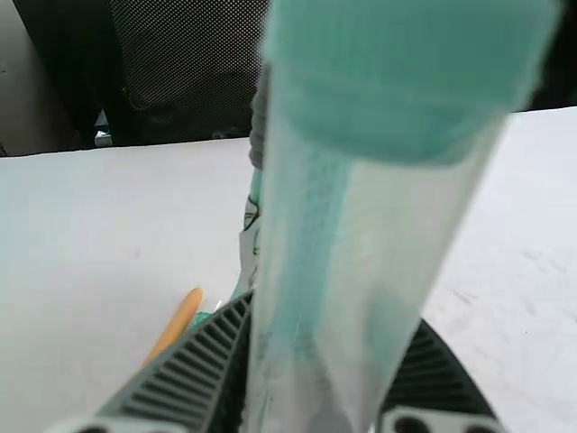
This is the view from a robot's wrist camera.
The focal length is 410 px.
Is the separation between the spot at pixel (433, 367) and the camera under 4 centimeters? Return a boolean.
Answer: False
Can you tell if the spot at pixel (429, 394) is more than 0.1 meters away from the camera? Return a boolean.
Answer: False
